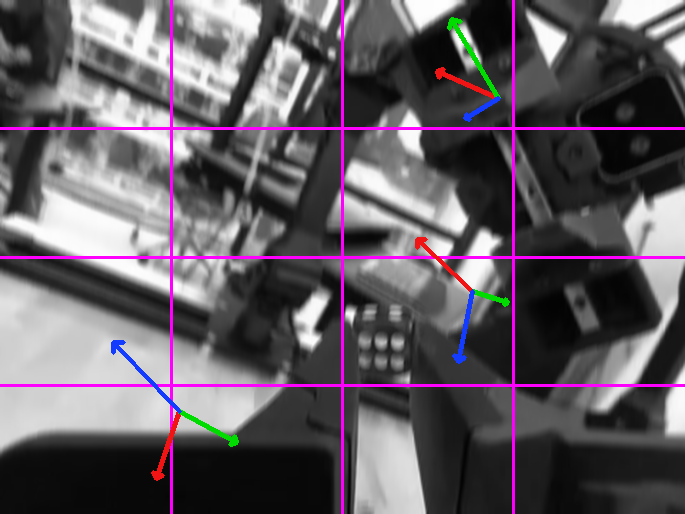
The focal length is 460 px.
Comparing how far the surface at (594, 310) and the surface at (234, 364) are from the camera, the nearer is the surface at (594, 310).
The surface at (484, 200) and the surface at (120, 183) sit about 2.81m from each other.
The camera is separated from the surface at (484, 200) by 0.27m.
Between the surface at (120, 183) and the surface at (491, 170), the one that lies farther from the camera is the surface at (120, 183).
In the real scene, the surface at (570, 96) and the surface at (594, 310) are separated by 0.12m, point to point.
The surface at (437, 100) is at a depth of 0.26m.
